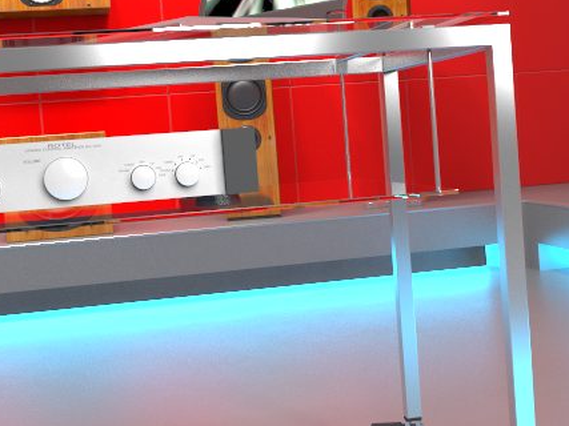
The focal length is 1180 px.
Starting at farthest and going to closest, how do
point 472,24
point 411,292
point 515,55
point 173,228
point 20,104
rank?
point 515,55
point 20,104
point 173,228
point 411,292
point 472,24

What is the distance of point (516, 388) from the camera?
1.43 meters

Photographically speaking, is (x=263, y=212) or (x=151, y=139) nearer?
(x=151, y=139)

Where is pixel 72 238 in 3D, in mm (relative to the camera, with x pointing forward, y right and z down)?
(4125, -720, 88)

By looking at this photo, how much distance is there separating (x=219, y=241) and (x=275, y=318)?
1.88 ft

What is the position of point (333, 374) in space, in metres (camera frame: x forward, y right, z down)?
(2.72, 0.11, 0.37)

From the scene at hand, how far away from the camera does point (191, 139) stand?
54.7 inches

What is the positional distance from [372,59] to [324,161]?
3.04 metres

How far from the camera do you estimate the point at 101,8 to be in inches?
180

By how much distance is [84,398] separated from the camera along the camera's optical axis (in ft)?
8.87

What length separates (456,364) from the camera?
272 cm

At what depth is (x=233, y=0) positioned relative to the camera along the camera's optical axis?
70.4 inches

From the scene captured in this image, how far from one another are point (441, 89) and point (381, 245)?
109 cm

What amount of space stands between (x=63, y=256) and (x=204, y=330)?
75 cm

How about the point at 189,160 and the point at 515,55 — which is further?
the point at 515,55

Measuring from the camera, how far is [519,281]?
55.9 inches

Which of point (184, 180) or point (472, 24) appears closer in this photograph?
point (184, 180)

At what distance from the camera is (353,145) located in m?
4.97

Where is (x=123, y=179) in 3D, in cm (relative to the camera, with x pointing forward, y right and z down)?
(138, -18, -4)

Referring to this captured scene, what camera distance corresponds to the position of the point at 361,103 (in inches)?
196

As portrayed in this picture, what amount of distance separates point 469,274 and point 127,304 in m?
1.22

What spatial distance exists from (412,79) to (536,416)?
297 centimetres

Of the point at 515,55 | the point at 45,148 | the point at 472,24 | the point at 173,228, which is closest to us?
the point at 45,148
